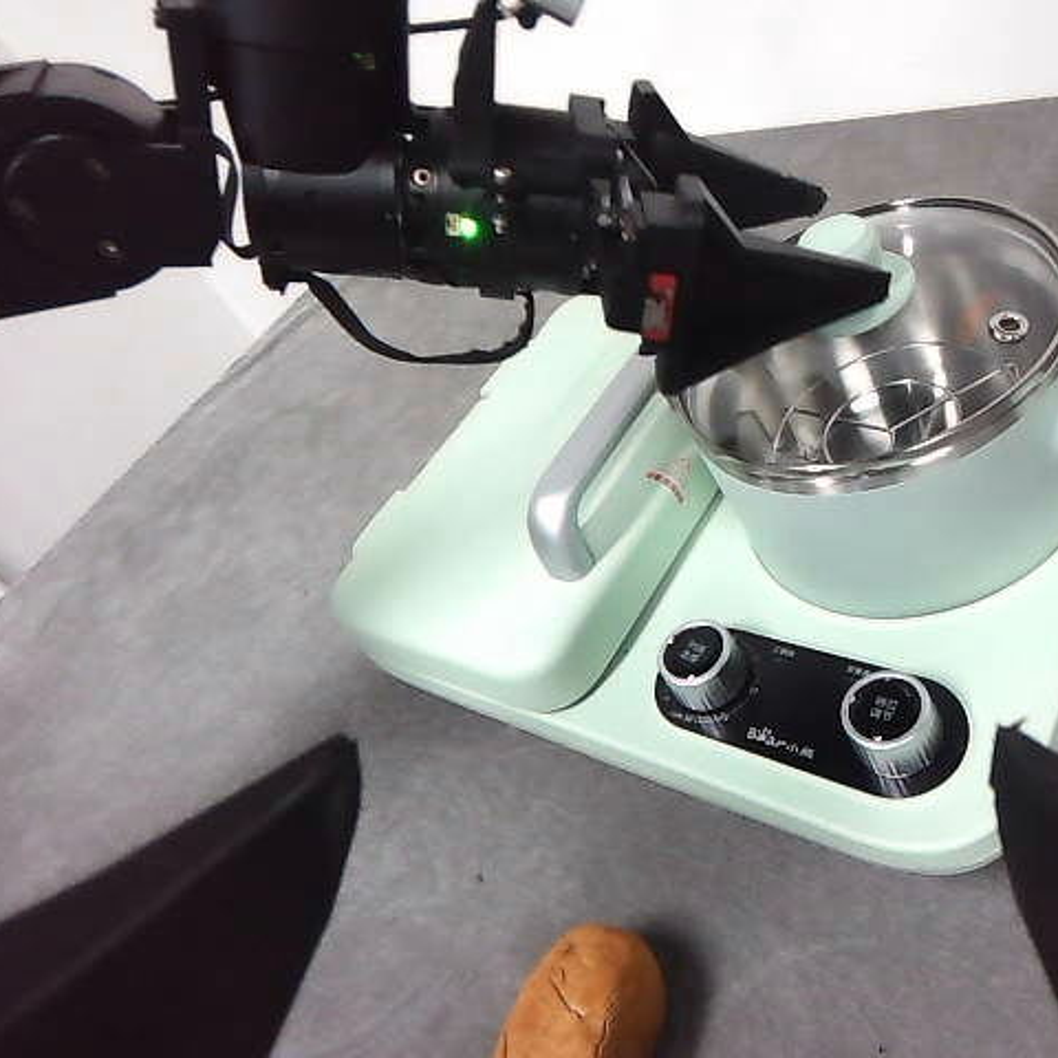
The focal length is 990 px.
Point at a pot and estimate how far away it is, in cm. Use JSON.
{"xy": [904, 452], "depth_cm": 34.4}
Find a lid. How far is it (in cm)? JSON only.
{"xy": [937, 402], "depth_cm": 38.7}
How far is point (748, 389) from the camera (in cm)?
42.0
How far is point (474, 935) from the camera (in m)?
0.448
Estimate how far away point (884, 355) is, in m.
0.393
